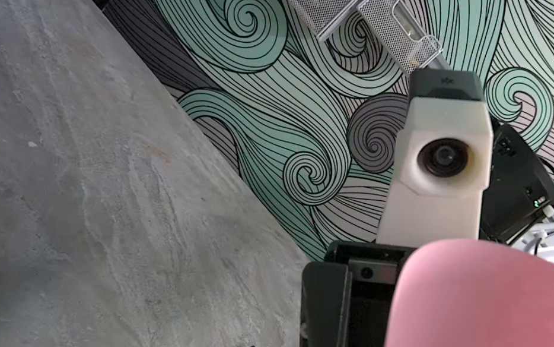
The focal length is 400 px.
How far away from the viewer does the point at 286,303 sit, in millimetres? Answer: 659 millimetres or so.
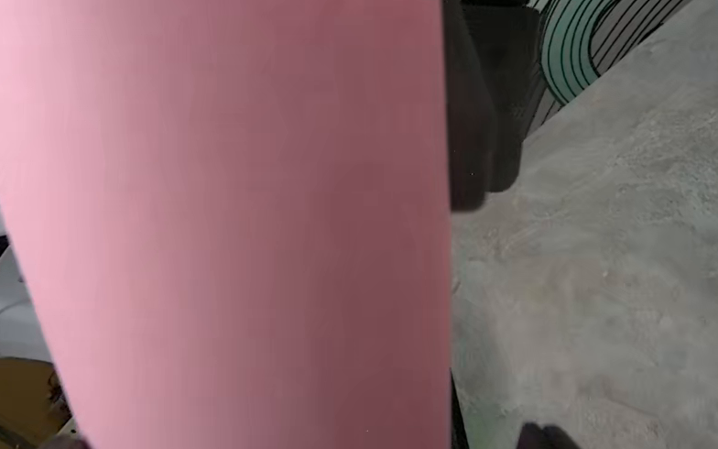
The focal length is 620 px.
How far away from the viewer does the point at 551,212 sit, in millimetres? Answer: 560 millimetres or so.
